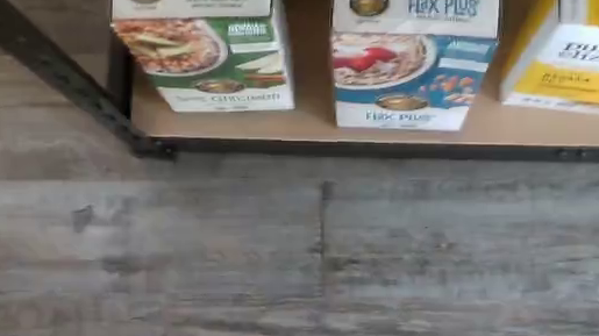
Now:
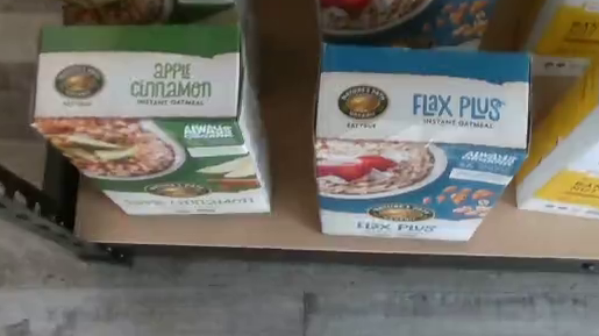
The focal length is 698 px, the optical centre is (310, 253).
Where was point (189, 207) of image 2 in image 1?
[226, 104]
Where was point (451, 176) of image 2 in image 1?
[440, 65]
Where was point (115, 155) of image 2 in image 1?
[173, 51]
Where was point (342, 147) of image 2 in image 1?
[353, 39]
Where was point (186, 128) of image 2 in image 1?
[230, 26]
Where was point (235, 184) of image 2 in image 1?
[266, 79]
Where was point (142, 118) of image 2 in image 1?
[196, 17]
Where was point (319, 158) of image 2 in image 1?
[334, 50]
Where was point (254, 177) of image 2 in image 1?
[281, 73]
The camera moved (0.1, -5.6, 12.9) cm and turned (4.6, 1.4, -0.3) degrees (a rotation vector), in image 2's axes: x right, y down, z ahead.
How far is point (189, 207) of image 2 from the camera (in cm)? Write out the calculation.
Same point in image 1: (226, 104)
Lens distortion: small
Without the rotation = (226, 104) rotated by (-4.6, -1.4, 0.3) degrees = (211, 161)
Disparity in y = 161 - 207 = -46 px
Pixels from centre = 161 - 253 = -92 px
Depth = (focal length · move down - pixels from centre · move ahead) / disparity = (698 · (-5.6) - (-92) · 12.9) / (-46) = (-3908.8 - (-1186.8)) / (-46) = -2722 / (-46) = 59.2 cm
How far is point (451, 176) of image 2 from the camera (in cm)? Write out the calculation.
Same point in image 1: (440, 65)
Lens distortion: small
Without the rotation = (440, 65) rotated by (-4.6, -1.4, 0.3) degrees = (421, 125)
Disparity in y = 125 - 176 = -51 px
Pixels from centre = 125 - 253 = -128 px
Depth = (focal length · move down - pixels from centre · move ahead) / disparity = (698 · (-5.6) - (-128) · 12.9) / (-51) = (-3908.8 - (-1651.2)) / (-51) = -2257.6 / (-51) = 44.3 cm
